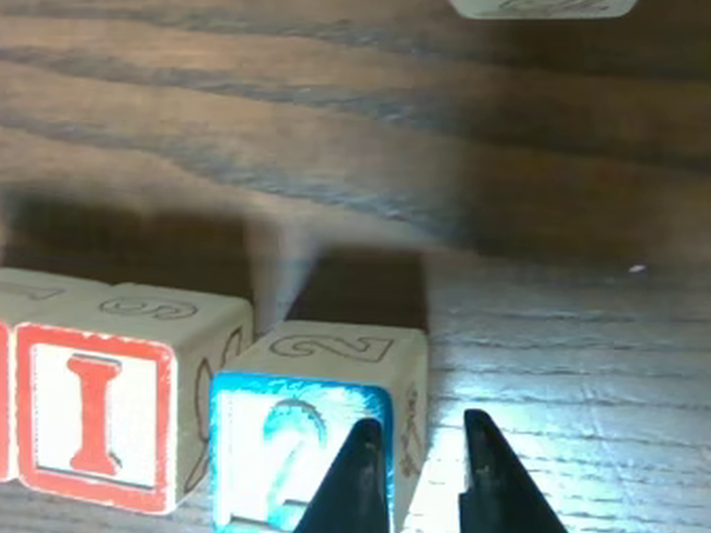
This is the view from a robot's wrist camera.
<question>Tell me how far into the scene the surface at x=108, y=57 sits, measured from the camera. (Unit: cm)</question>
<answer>approximately 13.7 cm</answer>
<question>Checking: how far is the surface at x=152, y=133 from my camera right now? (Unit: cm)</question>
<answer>approximately 13.7 cm</answer>
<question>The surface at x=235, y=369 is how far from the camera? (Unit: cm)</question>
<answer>approximately 11.2 cm</answer>
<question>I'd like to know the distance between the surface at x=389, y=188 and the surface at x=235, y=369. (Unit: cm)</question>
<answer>approximately 4.3 cm</answer>
